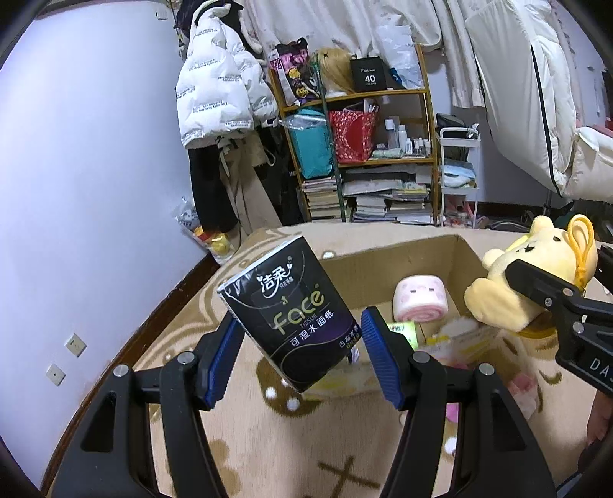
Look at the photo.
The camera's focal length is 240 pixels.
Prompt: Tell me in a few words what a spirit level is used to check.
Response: Whether a surface is level or plumb

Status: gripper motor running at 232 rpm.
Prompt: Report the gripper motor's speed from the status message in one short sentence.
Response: The gripper motor is running at 232 rpm.

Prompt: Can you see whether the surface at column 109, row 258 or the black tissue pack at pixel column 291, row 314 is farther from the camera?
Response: the surface at column 109, row 258

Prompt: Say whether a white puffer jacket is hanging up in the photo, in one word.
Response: Yes

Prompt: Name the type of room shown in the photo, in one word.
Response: Bedroom

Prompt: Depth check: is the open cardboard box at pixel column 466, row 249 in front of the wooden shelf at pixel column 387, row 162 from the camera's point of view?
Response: yes

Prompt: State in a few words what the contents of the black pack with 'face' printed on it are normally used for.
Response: Wiping the face or hands

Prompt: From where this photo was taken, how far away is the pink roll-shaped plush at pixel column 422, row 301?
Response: 10.9 in

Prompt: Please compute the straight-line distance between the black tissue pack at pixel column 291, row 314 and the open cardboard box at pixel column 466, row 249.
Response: 10.9 in

